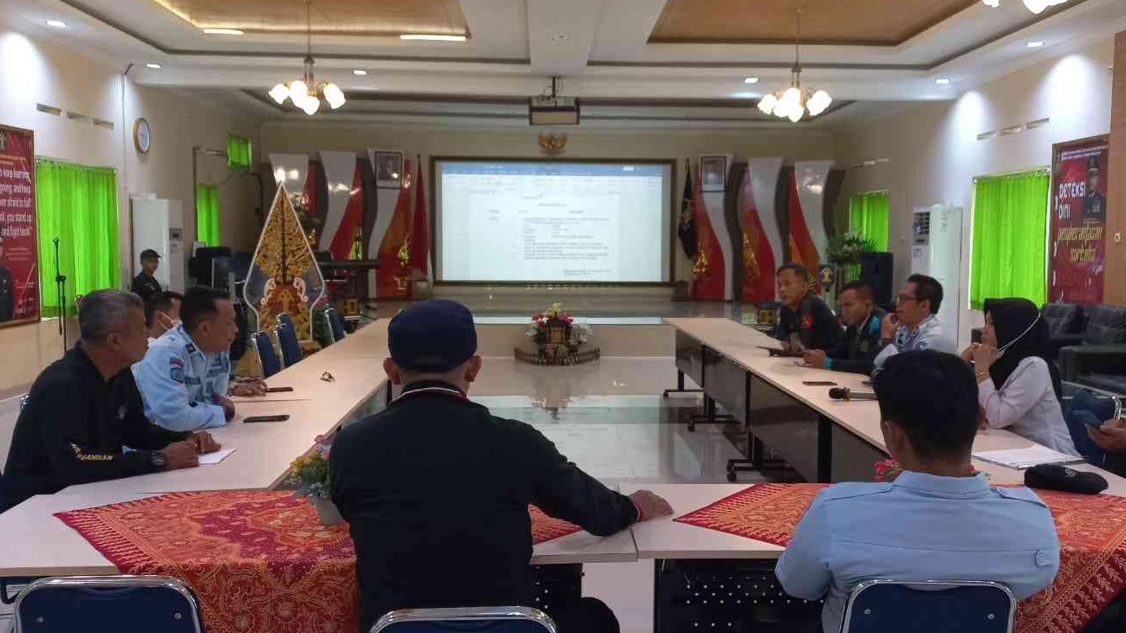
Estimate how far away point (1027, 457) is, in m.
2.96
